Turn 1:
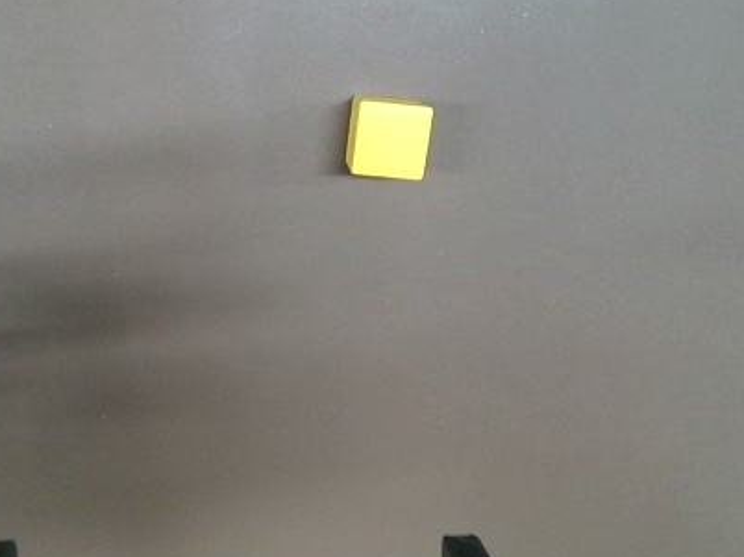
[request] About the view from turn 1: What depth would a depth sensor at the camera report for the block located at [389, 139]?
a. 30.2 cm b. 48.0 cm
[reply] b
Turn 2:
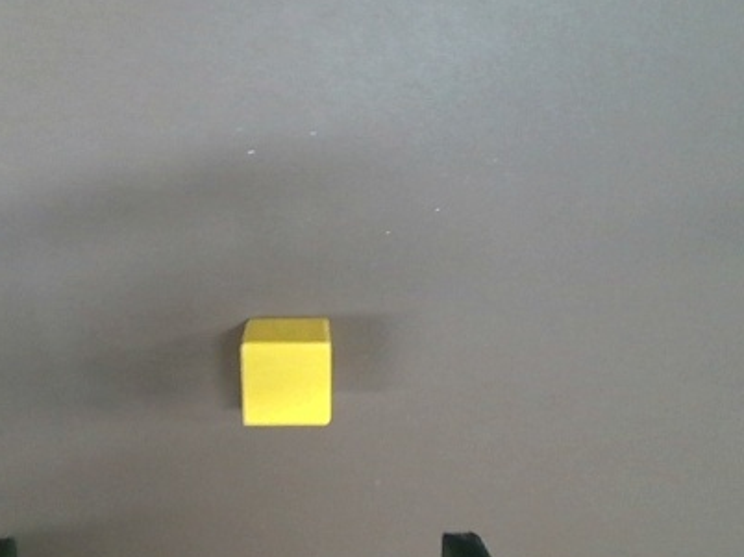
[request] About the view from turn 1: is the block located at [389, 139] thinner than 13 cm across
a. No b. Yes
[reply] b
